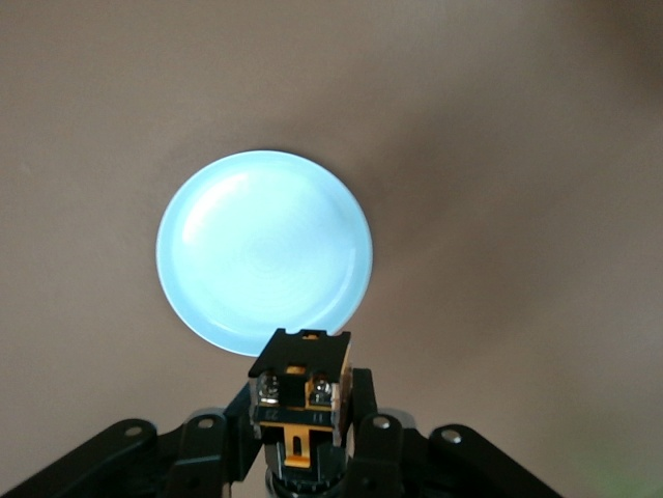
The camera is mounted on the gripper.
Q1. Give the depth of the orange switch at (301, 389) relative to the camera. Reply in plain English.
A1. Its depth is about 12.0 centimeters.

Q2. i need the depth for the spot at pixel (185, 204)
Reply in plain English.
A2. Roughly 33.9 centimeters from the viewpoint.

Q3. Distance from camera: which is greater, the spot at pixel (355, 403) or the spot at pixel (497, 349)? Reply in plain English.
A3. The spot at pixel (497, 349).

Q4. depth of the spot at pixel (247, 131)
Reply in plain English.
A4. Roughly 34.2 centimeters from the viewpoint.

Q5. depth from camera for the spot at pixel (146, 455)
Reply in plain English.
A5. 10.5 centimeters.

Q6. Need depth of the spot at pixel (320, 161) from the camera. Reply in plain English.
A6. About 35.5 centimeters from the camera.

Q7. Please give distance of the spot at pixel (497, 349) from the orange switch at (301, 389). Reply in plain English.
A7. Straight line: 35.9 centimeters.

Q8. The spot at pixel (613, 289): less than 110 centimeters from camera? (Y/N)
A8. Y

